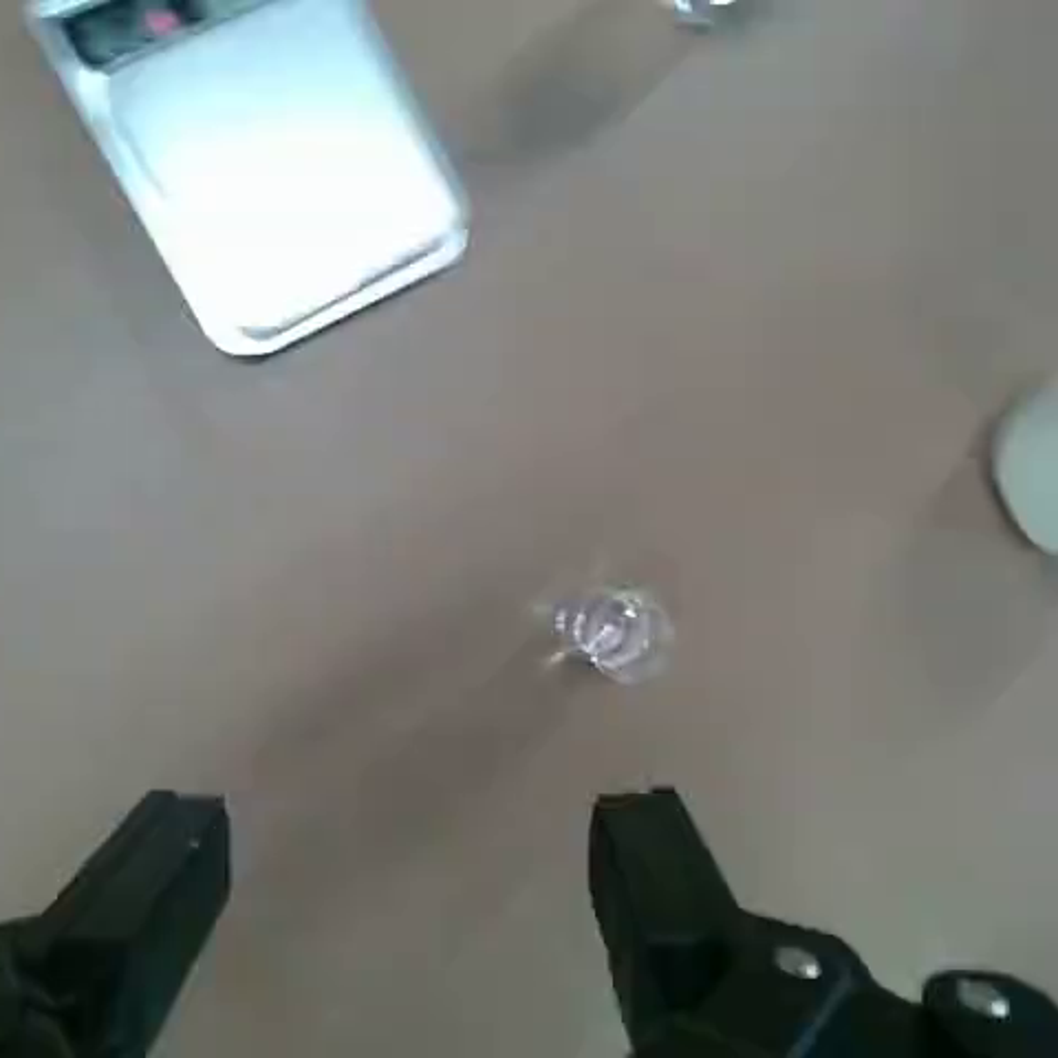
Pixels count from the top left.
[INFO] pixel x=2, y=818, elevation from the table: 0 centimetres
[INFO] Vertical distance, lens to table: 48 centimetres
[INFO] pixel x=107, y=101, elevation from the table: 2 centimetres
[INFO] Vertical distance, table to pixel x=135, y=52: 2 centimetres
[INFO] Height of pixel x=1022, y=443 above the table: 3 centimetres
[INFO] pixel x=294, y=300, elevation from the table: 3 centimetres
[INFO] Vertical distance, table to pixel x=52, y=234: 0 centimetres
